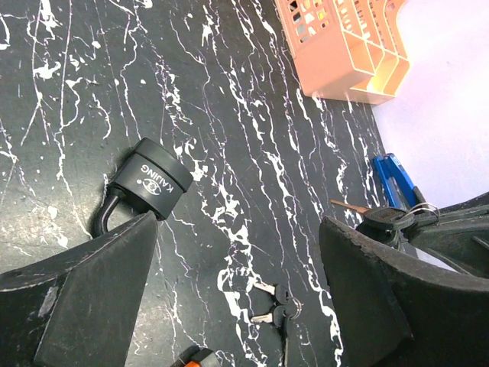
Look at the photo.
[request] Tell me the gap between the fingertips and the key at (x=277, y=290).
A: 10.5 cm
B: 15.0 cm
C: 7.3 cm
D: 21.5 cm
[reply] D
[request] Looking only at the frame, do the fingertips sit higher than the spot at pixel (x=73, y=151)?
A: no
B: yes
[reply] A
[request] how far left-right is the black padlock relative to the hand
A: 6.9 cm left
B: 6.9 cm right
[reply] A
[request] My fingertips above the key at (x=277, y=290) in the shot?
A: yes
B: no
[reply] A
